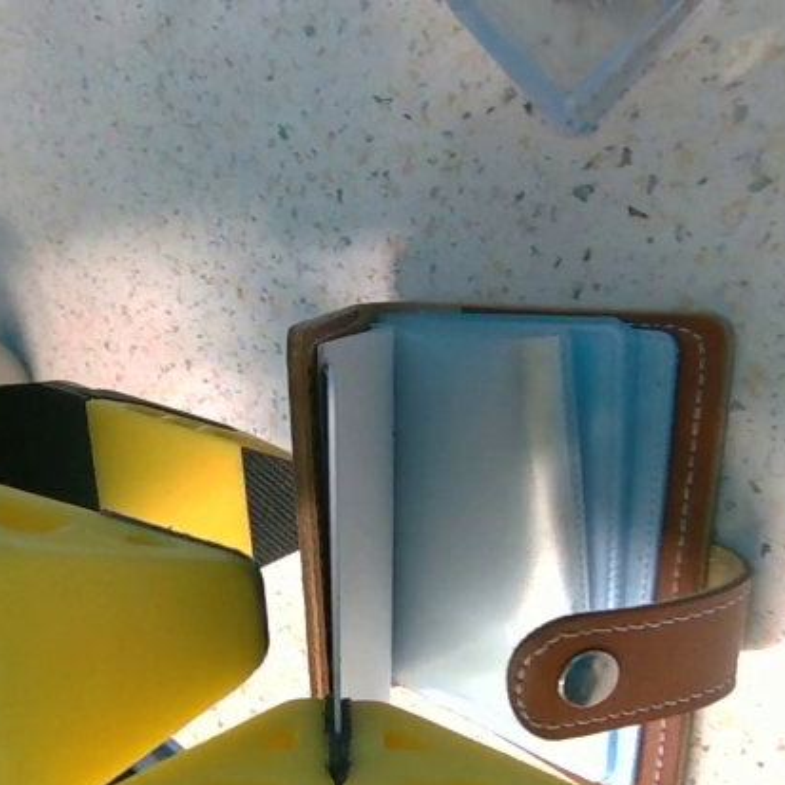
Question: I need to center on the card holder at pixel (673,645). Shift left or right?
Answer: right

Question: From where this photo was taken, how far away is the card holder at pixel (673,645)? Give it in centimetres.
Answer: 11.6 cm

